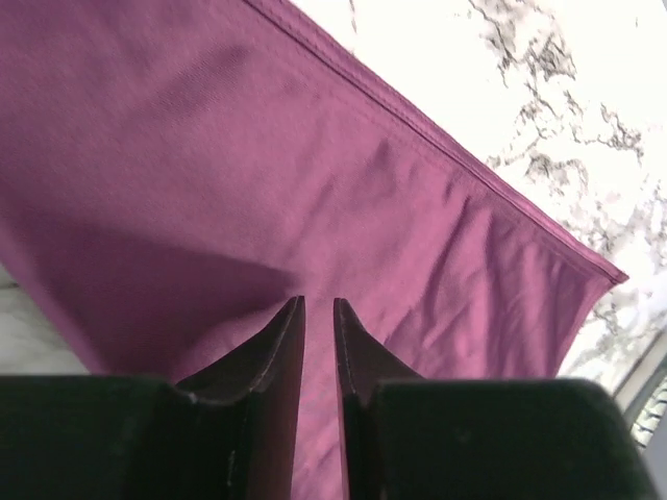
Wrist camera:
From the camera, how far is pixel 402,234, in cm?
18.1 cm.
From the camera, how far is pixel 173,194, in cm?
11.8 cm.
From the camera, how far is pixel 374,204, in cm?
16.6 cm.
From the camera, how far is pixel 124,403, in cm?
3.2 cm.
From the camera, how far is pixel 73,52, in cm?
9.3 cm.
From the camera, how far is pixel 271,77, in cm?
12.4 cm.
